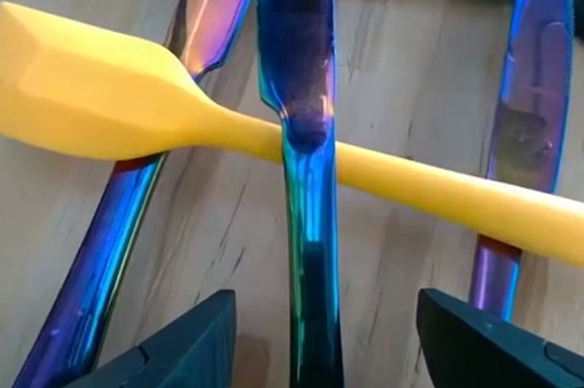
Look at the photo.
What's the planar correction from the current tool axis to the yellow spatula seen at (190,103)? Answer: The alignment correction needed for the yellow spatula seen at (190,103) in gripper coordinates is 4 centimetres to the left and 5 centimetres up.
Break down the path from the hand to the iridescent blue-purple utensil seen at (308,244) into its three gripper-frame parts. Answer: Left 1 centimetre, up 2 centimetres and back 0 centimetres.
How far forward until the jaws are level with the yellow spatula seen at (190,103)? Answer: Roughly 2 centimetres.
